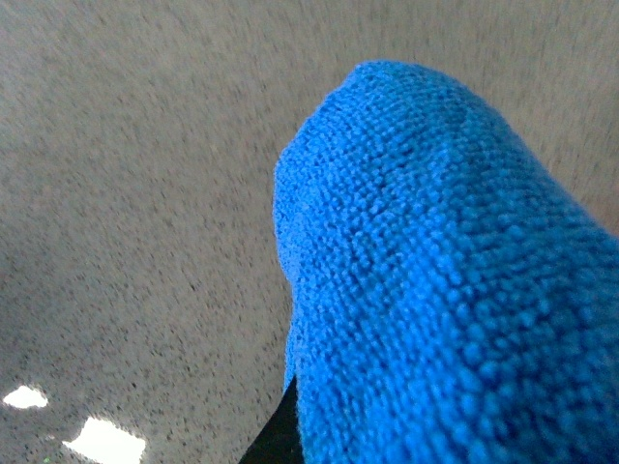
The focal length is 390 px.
| distance between the desktop at x=127, y=192 and pixel x=363, y=269 | 265 millimetres |
| the towel at x=436, y=271 camera range | 58 millimetres |
| depth order pixel x=134, y=178 vs pixel x=363, y=269 - farther | pixel x=134, y=178 |
| depth at the desktop at x=127, y=192 | 284 millimetres |
| estimated 3D distance, the towel at x=436, y=271 to pixel x=403, y=175 | 20 millimetres |
| distance from pixel x=73, y=318 to pixel x=488, y=95 | 327 millimetres |
| lens-to-pixel x=73, y=318 distance | 272 millimetres |
| pixel x=601, y=211 / pixel x=134, y=178 distance | 314 millimetres |
